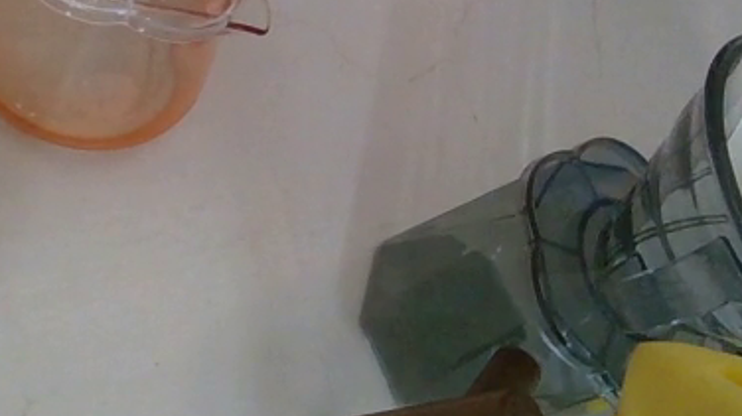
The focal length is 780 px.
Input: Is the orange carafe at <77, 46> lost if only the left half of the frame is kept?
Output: no
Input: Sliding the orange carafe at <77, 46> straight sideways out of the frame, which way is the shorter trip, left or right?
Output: left
